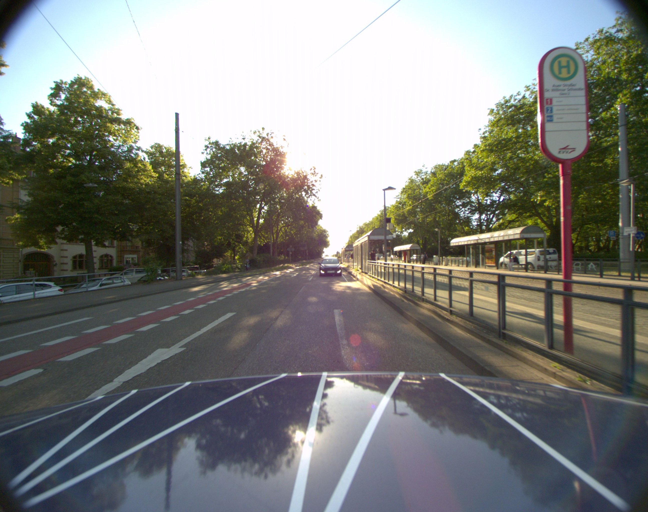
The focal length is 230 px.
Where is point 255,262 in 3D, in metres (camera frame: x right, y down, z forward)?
(-9.45, 0.56, 30.81)

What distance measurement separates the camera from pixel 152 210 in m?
21.4

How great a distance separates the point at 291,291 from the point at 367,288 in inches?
144

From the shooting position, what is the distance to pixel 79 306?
850 centimetres

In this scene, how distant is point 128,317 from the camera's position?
7093 mm

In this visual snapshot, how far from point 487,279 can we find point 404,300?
10.8m

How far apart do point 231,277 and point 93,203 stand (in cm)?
1243

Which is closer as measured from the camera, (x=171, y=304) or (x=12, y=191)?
(x=171, y=304)

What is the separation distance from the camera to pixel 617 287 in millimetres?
8922

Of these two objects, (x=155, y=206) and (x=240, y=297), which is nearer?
(x=240, y=297)

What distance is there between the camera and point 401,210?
5211 cm

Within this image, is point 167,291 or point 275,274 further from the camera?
point 275,274

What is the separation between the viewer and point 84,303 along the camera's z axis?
8905 mm

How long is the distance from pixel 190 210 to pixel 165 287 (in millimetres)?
17910

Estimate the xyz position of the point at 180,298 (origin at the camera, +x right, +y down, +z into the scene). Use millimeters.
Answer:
(-6505, 1791, 10246)

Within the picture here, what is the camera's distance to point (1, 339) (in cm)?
536

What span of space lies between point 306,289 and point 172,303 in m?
5.74

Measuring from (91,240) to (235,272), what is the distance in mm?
11333

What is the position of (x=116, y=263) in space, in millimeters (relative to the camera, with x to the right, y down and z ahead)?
(-33800, 760, 36827)

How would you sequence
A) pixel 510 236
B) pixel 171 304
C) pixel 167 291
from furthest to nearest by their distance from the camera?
pixel 510 236, pixel 167 291, pixel 171 304

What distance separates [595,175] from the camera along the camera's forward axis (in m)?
19.4

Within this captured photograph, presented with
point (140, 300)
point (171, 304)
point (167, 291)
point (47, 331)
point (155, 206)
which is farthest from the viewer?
point (155, 206)

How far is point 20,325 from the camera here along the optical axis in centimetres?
631
